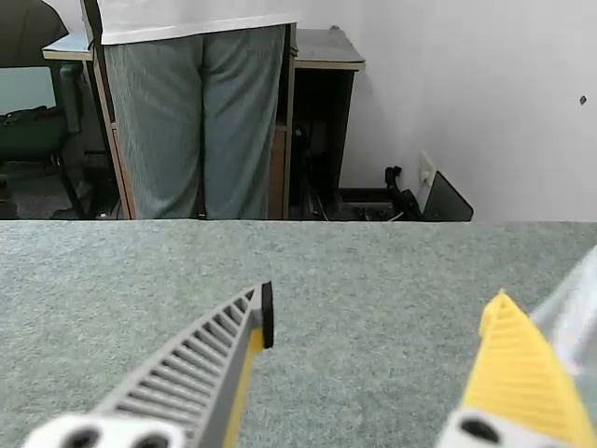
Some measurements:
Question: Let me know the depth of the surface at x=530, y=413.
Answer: About 8.8 centimetres

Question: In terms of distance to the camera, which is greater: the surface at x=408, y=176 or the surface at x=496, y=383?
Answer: The surface at x=408, y=176

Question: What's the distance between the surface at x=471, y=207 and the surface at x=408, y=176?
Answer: About 49.0 centimetres

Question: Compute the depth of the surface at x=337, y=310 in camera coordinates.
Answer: About 48.7 centimetres

